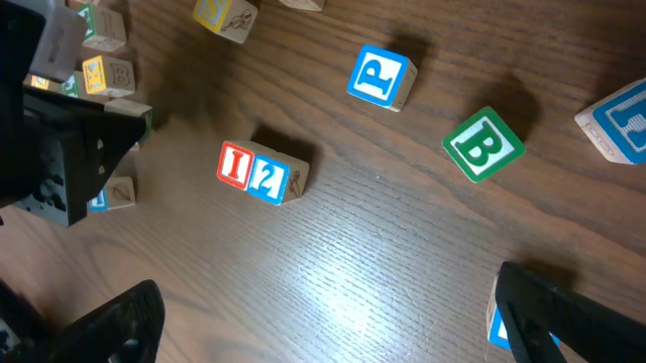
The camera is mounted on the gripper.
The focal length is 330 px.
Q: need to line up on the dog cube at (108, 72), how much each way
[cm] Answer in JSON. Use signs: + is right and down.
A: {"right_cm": -19.6, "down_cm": -3.8}
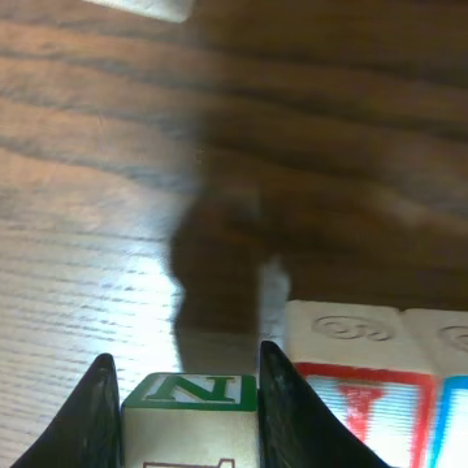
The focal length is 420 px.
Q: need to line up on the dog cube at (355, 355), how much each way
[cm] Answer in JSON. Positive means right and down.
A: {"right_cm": 3.9, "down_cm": -0.9}
